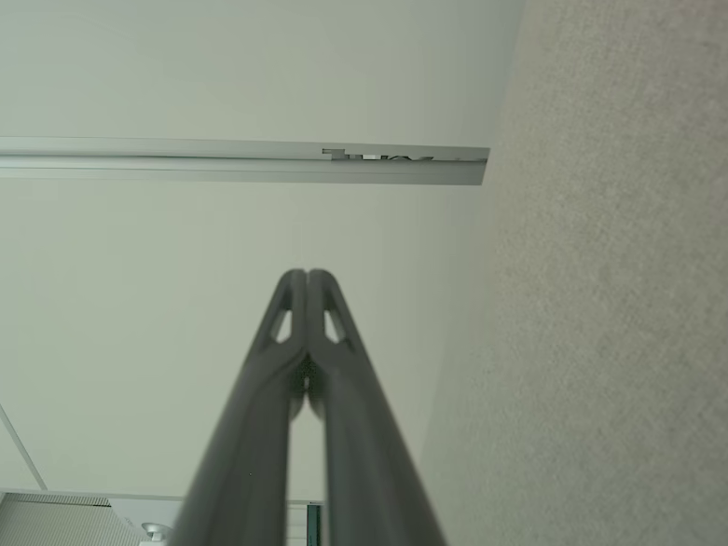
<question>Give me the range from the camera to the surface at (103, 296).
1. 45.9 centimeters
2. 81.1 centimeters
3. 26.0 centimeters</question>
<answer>2.</answer>
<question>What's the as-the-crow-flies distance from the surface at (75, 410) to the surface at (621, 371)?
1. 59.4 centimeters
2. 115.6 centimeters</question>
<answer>2.</answer>
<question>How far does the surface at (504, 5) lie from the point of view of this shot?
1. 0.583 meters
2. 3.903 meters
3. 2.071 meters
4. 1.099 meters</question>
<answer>1.</answer>
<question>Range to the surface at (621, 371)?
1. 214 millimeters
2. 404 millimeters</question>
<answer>1.</answer>
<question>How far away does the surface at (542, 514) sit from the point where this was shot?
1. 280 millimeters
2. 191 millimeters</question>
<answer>1.</answer>
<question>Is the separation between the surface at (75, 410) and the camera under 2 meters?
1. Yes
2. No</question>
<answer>1.</answer>
